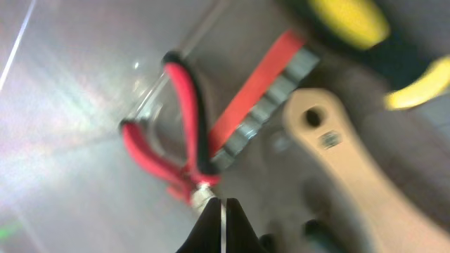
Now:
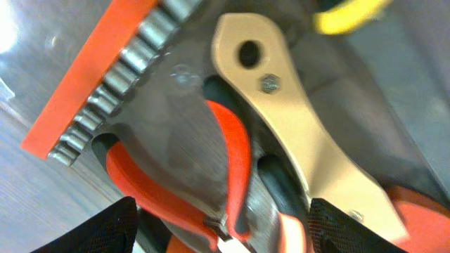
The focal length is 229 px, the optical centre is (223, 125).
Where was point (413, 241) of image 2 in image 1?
out of view
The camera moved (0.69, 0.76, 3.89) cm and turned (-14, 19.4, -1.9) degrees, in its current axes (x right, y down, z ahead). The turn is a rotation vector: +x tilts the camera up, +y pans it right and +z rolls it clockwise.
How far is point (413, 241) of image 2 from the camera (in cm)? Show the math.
Match in image 1: out of view, so can't triangulate
Depth ≈ 11.3 cm
